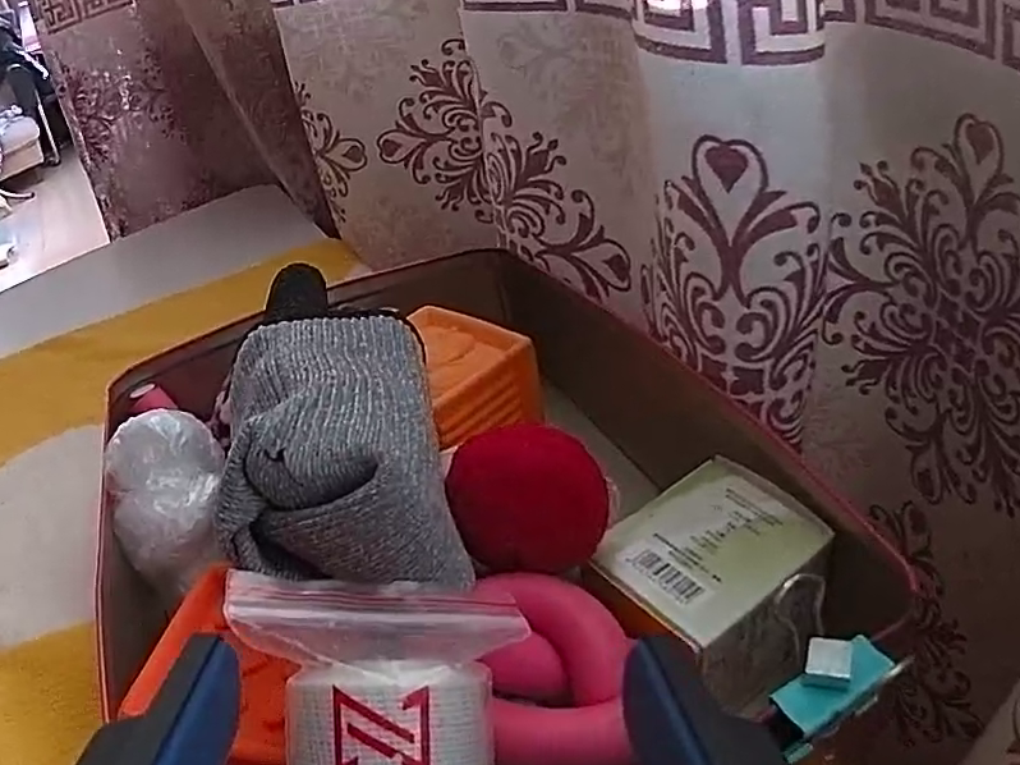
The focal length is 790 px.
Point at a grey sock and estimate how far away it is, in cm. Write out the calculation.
Position in the image: (334, 488)
Edge pixels: (231, 442), (439, 451)
Span in the image = sqrt((439 - 231)**2 + (451 - 442)**2) = 208 px
True span ~ 4.5 cm
Distance from the camera = focal length * true span / span in the image = 790 * 4.5 / 208 = 17.1 cm
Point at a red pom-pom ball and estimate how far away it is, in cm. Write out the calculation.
Position in the image: (525, 493)
Edge pixels: (527, 424), (527, 571)
Span in the image = 571 - 424 = 147 px
True span ~ 3.4 cm
Distance from the camera = focal length * true span / span in the image = 790 * 3.4 / 147 = 18.3 cm
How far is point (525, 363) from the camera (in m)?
0.263
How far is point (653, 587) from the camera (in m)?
0.177
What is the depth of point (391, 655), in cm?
13.7
